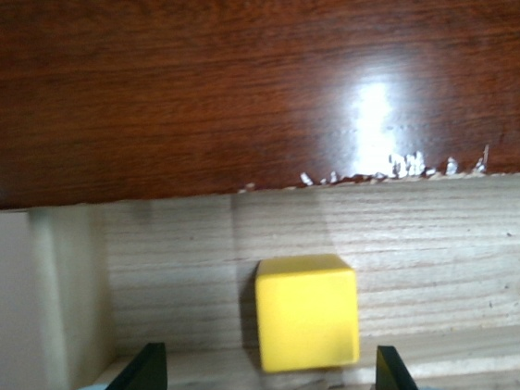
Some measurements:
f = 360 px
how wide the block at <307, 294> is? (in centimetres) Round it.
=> 5 cm
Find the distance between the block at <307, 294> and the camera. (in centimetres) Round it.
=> 18 cm
